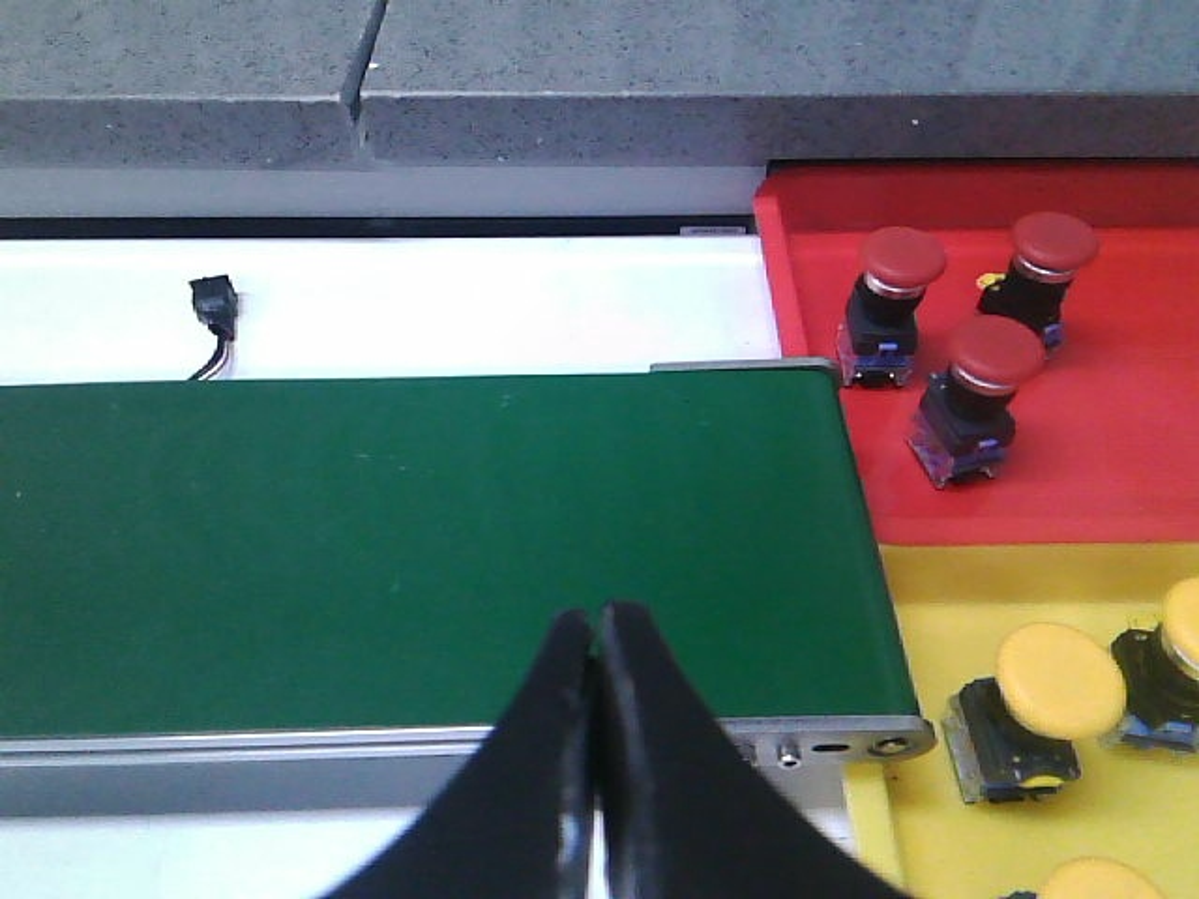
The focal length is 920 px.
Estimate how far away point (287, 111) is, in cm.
47.0
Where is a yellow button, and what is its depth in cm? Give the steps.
Position in the image: (1059, 682)
Edge pixels: (1061, 624), (1061, 738)
Size in the image = 738 - 624 = 114 px
Actual size ≈ 3.7 cm
Distance from the camera = focal length · actual size / size in the image = 920 · 3.7 / 114 = 29.9 cm
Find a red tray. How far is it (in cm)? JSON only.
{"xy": [1100, 469], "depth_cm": 42.8}
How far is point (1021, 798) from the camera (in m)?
0.325
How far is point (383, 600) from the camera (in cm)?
31.7
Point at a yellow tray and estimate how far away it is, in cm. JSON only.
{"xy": [943, 847], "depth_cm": 32.6}
